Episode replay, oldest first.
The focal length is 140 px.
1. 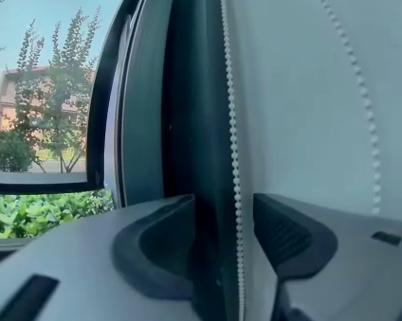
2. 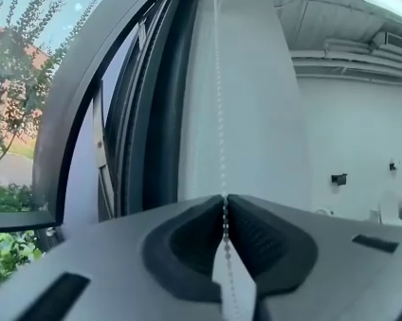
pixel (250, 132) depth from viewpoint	23.0 cm
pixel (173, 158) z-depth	24.6 cm
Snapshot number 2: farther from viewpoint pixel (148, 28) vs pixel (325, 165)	pixel (325, 165)
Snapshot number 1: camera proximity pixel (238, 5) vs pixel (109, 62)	pixel (238, 5)
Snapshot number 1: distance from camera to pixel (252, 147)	10.8 cm
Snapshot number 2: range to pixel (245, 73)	23.4 cm
